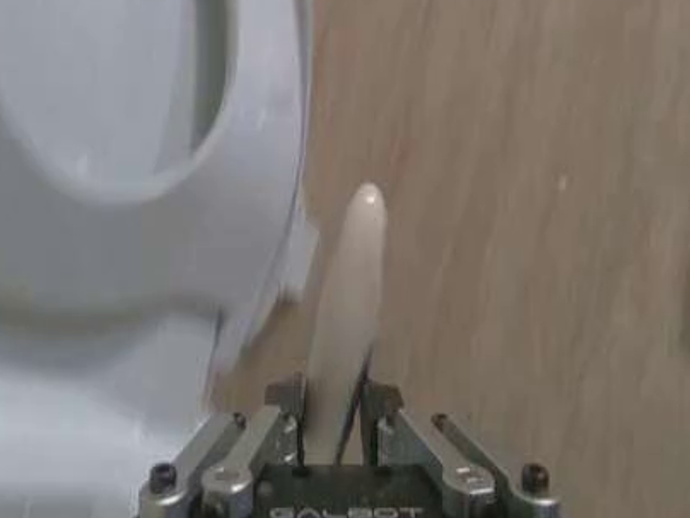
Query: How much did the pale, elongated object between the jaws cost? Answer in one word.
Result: Unknown
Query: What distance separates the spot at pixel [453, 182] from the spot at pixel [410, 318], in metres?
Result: 0.150 m
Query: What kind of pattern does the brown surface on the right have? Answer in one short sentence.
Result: It has a streaky, wood-like grain.
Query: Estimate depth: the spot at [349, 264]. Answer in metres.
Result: 0.197 m
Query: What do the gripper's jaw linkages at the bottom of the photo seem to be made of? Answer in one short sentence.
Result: They seem to be made of metal.
